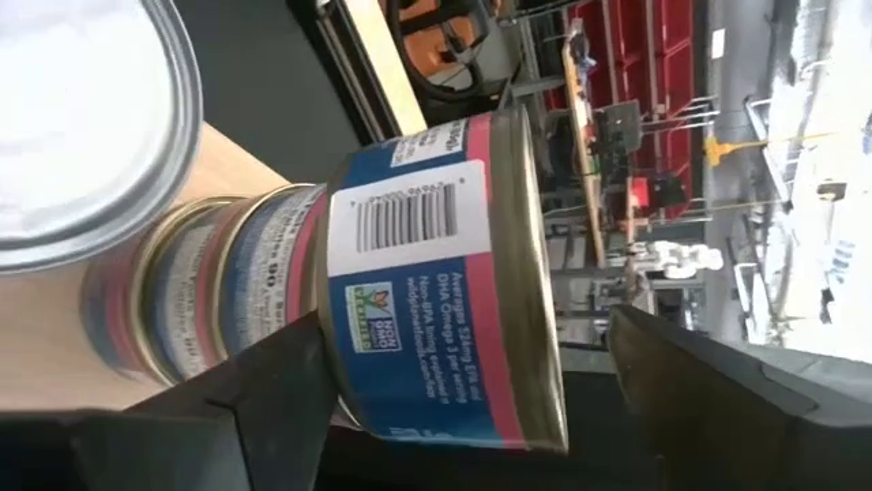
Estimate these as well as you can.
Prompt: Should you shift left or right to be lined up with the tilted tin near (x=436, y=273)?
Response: left

